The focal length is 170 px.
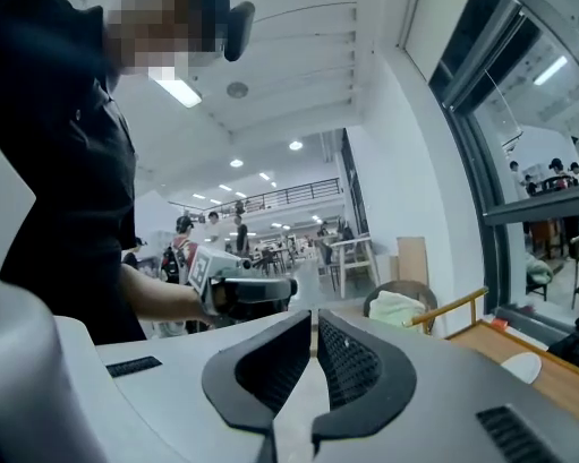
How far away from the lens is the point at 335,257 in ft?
8.133

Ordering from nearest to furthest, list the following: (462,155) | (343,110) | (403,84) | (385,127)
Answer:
(462,155), (403,84), (385,127), (343,110)

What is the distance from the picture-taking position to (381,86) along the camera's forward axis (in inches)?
42.12

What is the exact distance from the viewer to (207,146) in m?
2.345

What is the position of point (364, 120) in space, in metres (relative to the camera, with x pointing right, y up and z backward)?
(0.917, 1.424, -1.812)

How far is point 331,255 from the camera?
2.485 metres

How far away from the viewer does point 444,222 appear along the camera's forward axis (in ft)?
2.459

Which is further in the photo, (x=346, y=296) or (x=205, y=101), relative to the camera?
(x=346, y=296)

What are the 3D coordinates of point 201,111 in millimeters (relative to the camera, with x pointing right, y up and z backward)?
(-1076, 1386, -1687)

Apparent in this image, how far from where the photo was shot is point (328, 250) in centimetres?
247.7

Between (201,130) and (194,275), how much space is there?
8.021 feet

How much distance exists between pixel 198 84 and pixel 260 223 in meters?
3.434

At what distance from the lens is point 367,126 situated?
1.745 meters

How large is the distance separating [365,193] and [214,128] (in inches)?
98.30

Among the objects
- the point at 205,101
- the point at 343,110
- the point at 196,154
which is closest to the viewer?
the point at 205,101

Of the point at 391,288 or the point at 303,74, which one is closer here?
the point at 391,288

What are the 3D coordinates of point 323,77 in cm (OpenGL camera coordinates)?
(32.0, 169.2, -146.4)

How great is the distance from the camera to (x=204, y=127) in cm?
194.3

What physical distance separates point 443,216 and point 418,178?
1.163ft

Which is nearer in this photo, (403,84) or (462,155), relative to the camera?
(462,155)

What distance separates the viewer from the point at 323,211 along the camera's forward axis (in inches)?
166.39

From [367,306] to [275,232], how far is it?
11.446 feet

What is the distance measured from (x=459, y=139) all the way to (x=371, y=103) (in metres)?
1.103
